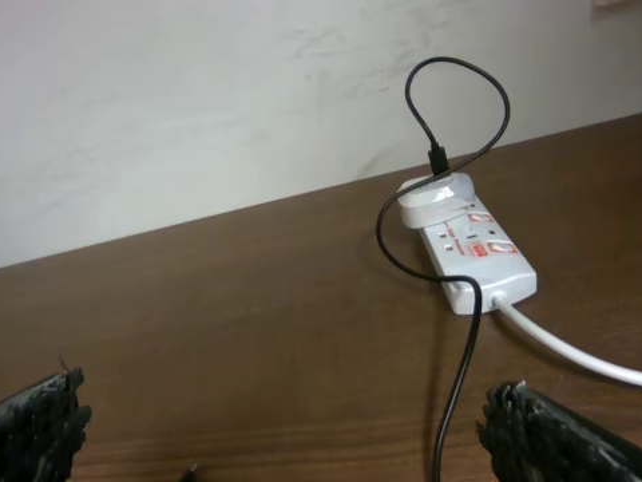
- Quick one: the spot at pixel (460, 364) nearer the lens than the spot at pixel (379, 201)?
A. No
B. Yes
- B. Yes
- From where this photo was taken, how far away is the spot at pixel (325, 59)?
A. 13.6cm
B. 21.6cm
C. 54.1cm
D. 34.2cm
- C. 54.1cm
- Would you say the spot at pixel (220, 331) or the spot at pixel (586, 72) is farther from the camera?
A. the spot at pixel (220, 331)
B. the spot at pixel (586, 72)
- B. the spot at pixel (586, 72)
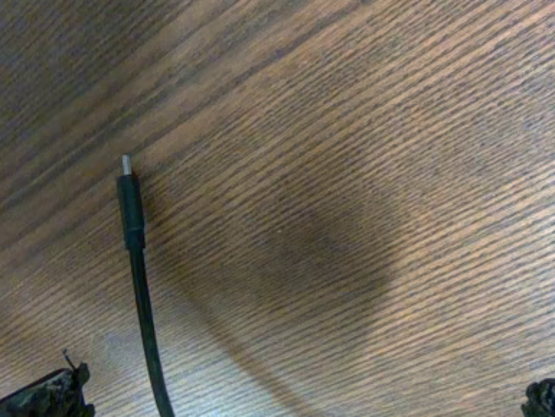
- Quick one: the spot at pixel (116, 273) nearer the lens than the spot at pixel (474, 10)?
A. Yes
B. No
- B. No
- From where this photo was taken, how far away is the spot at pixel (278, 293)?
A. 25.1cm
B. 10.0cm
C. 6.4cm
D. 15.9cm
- D. 15.9cm
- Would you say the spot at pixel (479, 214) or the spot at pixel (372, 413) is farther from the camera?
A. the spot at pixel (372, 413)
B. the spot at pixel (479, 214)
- A. the spot at pixel (372, 413)
